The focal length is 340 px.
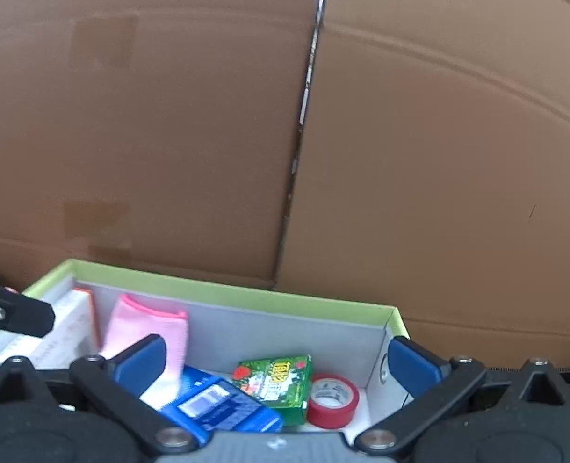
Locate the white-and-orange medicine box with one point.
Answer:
(60, 329)

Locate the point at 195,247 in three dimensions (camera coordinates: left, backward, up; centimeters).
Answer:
(6.4, -24.6, -1.1)

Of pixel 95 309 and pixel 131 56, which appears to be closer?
pixel 131 56

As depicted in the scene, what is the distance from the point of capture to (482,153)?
0.216 m

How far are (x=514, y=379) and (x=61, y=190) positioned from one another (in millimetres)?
292

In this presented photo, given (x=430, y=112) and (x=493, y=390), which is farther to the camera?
(x=430, y=112)

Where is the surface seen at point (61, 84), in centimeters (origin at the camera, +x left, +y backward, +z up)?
(16.7, -20.7, 11.5)

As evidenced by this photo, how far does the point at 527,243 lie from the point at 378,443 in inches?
10.13

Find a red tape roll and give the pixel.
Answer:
(333, 401)

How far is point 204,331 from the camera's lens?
22.9cm

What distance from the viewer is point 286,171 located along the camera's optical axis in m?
0.230

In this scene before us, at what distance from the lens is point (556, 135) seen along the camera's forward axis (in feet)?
0.680

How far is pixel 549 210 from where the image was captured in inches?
8.84

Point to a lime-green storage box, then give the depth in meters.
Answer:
(237,298), 0.225 meters

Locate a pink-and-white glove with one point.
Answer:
(153, 329)

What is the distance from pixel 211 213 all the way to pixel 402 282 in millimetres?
147

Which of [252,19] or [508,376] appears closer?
[508,376]

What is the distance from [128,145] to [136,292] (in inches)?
4.12

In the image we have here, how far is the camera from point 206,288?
0.736 feet

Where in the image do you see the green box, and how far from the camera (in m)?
(275,380), 0.213 m

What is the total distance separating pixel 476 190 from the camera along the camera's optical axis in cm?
22.3

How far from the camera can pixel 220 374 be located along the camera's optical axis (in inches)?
9.27

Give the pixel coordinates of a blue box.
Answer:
(223, 406)
